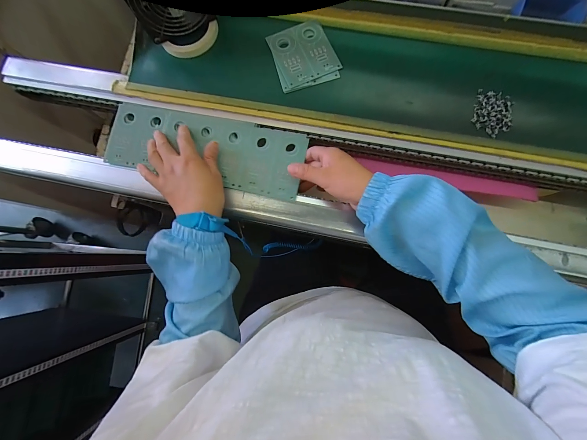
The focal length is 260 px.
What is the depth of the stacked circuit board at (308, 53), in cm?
43.3
